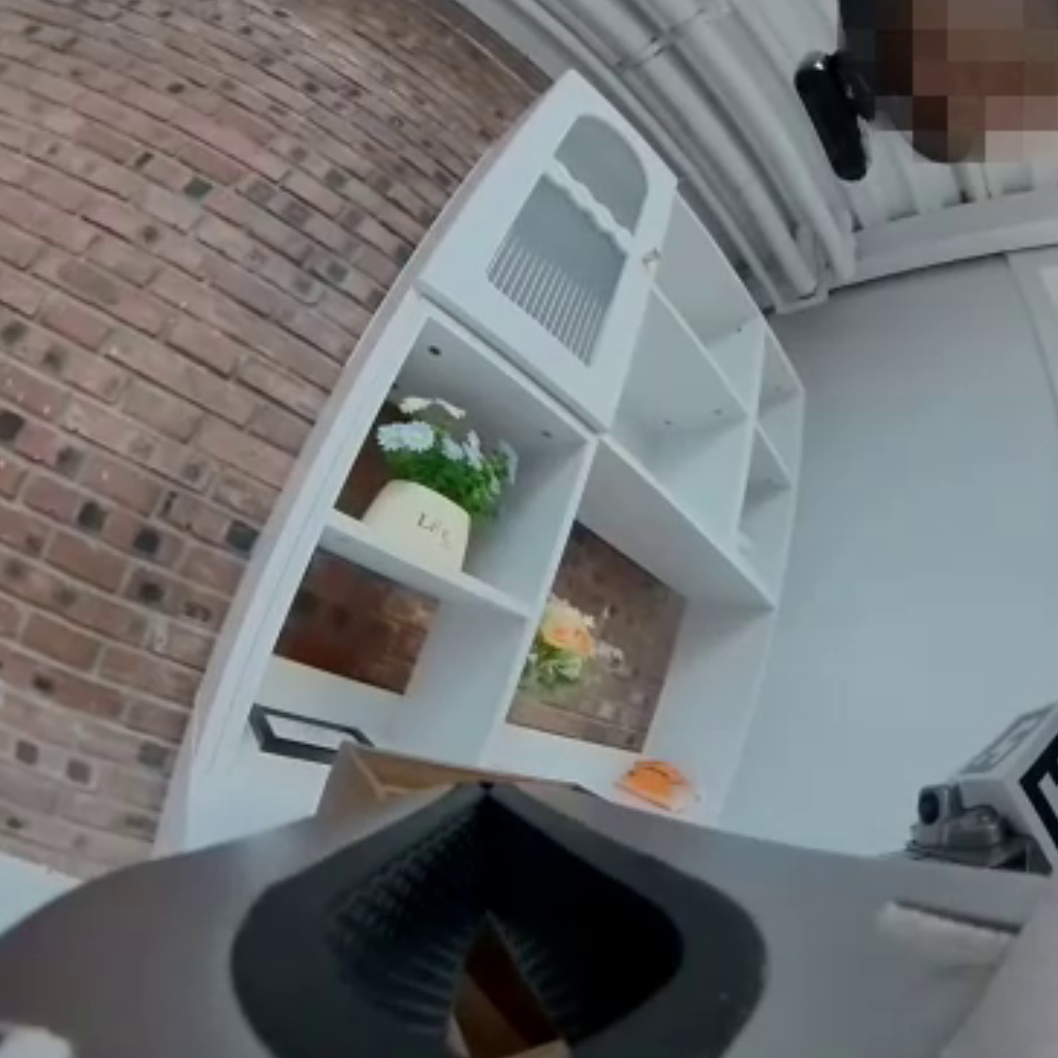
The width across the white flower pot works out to 4.5 inches.
